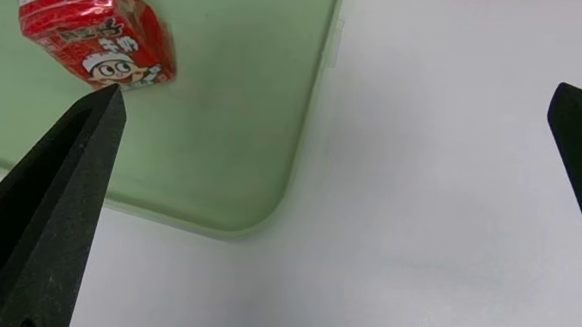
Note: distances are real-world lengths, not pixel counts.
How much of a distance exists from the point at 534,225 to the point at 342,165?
0.107 m

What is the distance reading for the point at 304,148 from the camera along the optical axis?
319 millimetres

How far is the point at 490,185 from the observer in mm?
306

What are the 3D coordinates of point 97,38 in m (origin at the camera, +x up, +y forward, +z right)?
(0.062, 0.269, -0.095)

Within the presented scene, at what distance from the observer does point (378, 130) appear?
1.041 ft

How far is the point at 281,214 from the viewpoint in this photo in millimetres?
315

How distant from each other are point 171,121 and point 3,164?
0.350ft

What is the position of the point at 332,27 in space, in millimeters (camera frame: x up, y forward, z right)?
(81, 326, 25)

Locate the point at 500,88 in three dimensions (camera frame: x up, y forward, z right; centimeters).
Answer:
(4.3, 31.3, 11.9)

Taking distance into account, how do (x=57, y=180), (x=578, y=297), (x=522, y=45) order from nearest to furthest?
(x=57, y=180)
(x=578, y=297)
(x=522, y=45)

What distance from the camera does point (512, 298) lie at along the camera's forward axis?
0.295 metres

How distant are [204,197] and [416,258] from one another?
12.2 cm

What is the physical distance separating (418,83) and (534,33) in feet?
0.239

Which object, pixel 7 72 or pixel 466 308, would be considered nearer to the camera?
pixel 466 308

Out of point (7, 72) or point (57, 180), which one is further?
point (7, 72)

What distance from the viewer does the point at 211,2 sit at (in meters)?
0.339

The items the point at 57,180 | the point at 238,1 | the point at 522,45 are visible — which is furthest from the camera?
the point at 238,1

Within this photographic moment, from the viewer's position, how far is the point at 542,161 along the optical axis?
305mm

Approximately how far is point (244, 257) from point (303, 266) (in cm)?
3.3

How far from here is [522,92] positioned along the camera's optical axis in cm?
31.2

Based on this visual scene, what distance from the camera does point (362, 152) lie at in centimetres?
31.6

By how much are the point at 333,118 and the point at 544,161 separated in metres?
0.118

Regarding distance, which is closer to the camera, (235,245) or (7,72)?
(235,245)
